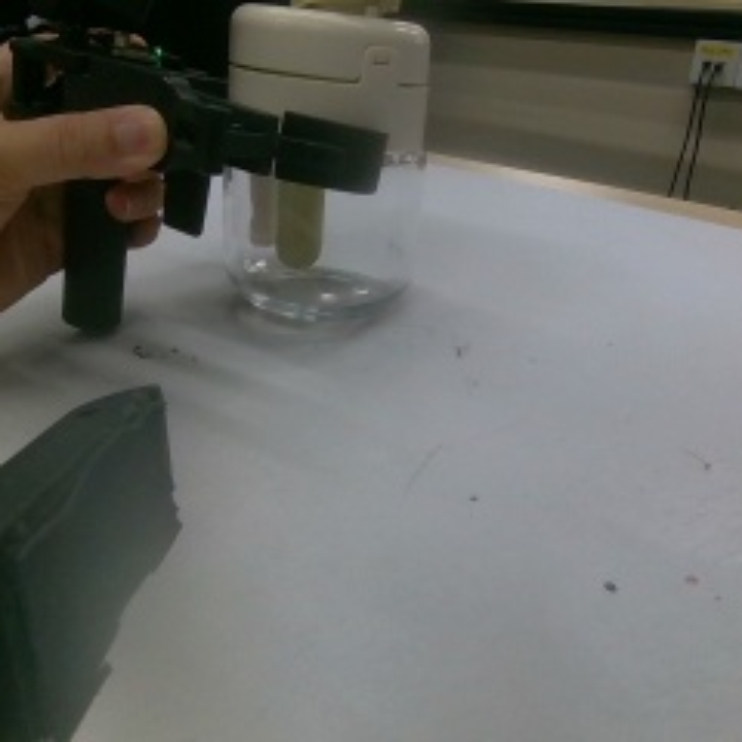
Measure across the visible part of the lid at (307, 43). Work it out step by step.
Real size ≈ 7.2 cm
Edges: (234, 35), (428, 57)
Apparent size = √((428 - 234)² + (57 - 35)²) = 195 px
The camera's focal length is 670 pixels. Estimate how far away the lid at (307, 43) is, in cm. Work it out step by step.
Depth = focal length · real size / apparent size = 670 · 7.2 / 195 = 24.7 cm
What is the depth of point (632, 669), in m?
0.154
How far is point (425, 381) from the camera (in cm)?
25.7
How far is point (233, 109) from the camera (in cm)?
21.2
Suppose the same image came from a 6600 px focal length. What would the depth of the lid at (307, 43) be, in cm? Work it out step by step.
Depth = focal length · real size / apparent size = 6600 · 7.2 / 195 = 243.7 cm
